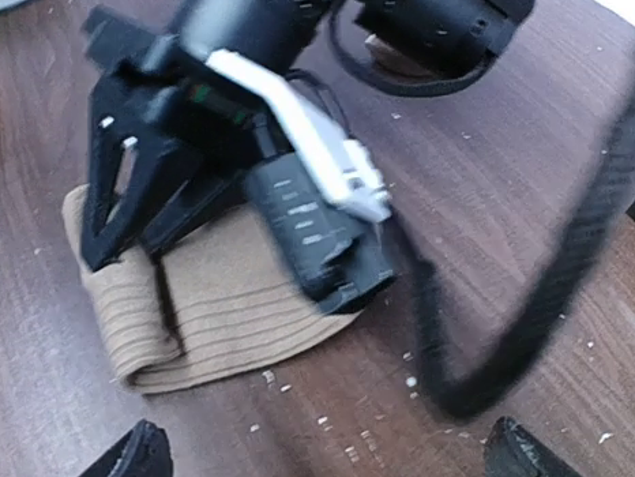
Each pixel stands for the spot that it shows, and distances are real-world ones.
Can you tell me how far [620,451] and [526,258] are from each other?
4.50 inches

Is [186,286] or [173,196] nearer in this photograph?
[173,196]

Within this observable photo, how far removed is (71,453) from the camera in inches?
6.31

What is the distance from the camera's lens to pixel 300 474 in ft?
0.547

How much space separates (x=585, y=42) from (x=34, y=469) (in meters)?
0.542

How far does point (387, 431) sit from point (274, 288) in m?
0.082

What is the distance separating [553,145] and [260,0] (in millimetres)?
228

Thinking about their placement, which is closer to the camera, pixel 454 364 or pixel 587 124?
pixel 454 364

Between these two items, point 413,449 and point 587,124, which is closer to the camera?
point 413,449

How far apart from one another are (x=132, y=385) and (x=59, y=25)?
0.334m

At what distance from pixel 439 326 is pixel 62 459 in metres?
0.177

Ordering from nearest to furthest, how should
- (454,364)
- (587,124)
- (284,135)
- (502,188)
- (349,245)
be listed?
1. (349,245)
2. (284,135)
3. (454,364)
4. (502,188)
5. (587,124)

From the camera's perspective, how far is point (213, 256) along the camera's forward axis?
21.8cm

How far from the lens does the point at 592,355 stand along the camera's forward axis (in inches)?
7.90

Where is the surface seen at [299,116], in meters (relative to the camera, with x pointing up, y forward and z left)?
(0.037, 0.136, 0.006)

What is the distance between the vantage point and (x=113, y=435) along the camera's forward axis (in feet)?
0.549

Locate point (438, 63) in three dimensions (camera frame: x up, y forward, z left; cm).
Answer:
(7.3, 18.1, -5.1)

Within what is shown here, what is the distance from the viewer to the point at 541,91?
322 mm

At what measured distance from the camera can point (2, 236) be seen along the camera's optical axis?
214mm

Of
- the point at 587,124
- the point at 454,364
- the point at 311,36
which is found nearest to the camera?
the point at 311,36

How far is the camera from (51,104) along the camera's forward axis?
0.276 meters

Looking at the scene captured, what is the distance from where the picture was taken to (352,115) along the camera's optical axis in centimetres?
28.5

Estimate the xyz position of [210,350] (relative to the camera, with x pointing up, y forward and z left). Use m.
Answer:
(-0.049, 0.193, 0.046)
